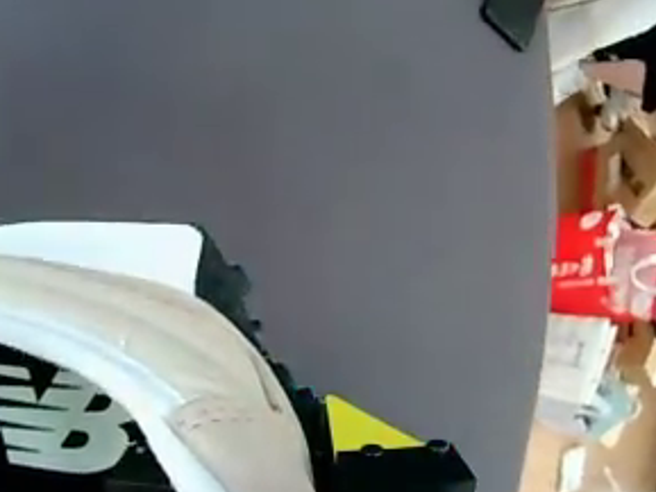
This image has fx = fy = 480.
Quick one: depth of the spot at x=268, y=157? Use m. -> Estimated at 0.429m.
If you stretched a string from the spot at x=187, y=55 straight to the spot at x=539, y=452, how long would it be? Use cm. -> Just about 167.6cm.
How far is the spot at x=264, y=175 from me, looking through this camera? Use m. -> About 0.426m.
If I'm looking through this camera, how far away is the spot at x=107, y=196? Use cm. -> Roughly 37.8cm from the viewpoint.
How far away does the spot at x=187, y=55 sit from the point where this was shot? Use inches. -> Somewhere near 16.0in.
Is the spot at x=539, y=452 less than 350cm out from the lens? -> Yes.
